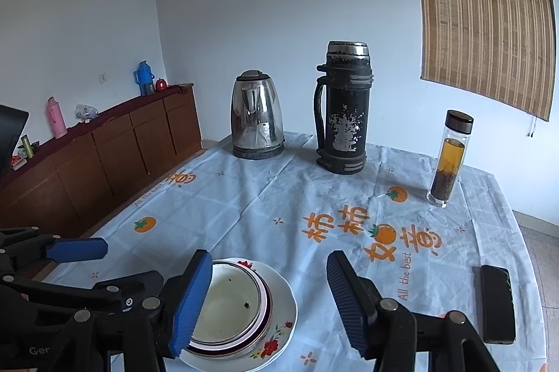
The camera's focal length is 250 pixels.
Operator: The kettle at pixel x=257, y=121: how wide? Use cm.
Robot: approximately 14.5 centimeters
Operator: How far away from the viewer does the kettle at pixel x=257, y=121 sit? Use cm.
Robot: approximately 68.4 centimeters
